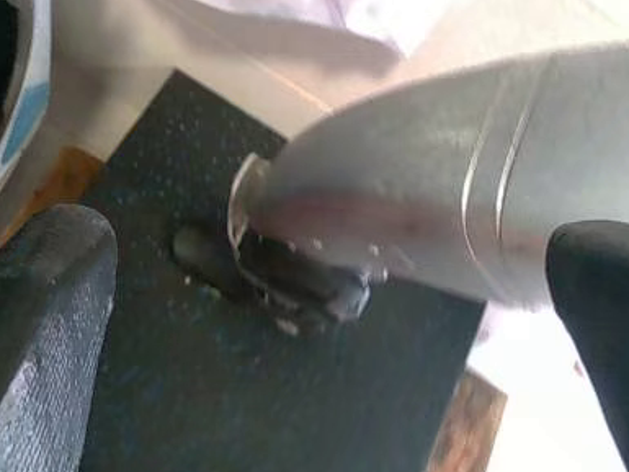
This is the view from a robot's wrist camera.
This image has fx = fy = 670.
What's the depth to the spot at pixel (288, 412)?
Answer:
76.3 centimeters
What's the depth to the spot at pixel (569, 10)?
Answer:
46.3 centimeters
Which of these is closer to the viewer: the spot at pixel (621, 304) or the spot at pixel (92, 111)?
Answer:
The spot at pixel (621, 304)
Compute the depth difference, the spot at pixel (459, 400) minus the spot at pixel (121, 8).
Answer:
19.5 centimeters
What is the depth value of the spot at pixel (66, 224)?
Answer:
8.6 centimeters
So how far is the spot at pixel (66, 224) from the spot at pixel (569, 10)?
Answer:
45.9 centimeters
